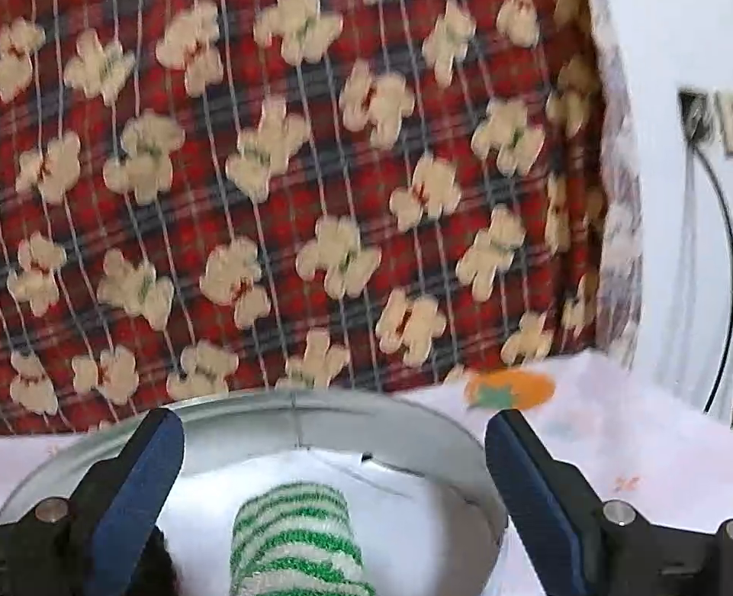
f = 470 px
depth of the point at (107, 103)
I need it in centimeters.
Roughly 33.3 centimeters.
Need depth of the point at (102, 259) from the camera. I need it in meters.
Roughly 0.365 meters.
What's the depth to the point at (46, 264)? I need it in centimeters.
Roughly 35.1 centimeters.
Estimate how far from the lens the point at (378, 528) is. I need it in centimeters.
Roughly 26.1 centimeters.
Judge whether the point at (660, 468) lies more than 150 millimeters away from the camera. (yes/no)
Yes.
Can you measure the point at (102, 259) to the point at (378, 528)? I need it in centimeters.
Roughly 31.4 centimeters.
